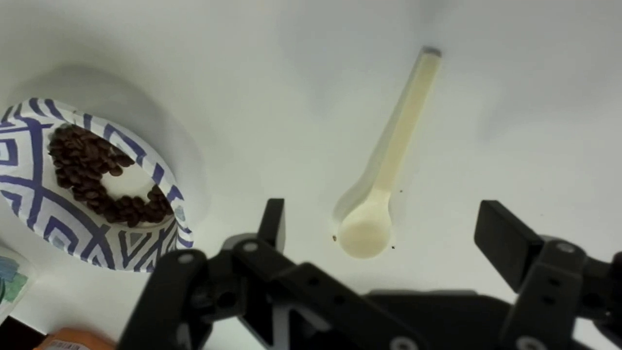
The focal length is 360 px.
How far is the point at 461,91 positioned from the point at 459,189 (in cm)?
6.4

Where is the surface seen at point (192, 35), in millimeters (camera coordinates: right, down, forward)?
(-66, -76, 193)

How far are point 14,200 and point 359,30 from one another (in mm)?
267

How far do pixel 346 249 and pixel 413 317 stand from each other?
0.175 meters

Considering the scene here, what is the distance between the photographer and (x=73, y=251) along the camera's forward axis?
0.920 feet

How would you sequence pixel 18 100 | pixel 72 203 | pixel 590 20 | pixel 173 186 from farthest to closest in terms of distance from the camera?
pixel 72 203 → pixel 18 100 → pixel 173 186 → pixel 590 20

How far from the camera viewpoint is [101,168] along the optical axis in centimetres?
26.0

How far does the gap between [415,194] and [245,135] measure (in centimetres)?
11.5

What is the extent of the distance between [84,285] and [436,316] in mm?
417

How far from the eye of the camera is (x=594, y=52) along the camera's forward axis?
6.40 inches

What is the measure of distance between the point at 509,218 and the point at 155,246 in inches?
9.69

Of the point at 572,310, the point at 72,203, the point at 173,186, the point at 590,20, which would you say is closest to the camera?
the point at 572,310

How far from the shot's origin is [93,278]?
0.373 m

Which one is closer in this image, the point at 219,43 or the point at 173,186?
the point at 219,43

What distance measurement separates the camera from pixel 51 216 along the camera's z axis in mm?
275

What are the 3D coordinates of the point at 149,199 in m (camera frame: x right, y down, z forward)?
(-0.126, 0.018, 0.274)

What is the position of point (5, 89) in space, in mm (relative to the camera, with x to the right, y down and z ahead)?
(-207, -58, 240)

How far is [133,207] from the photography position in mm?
284

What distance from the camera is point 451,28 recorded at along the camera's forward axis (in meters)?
0.168

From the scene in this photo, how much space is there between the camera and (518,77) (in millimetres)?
175

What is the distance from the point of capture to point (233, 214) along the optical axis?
27.2 cm

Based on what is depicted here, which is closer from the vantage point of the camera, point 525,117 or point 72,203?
point 525,117
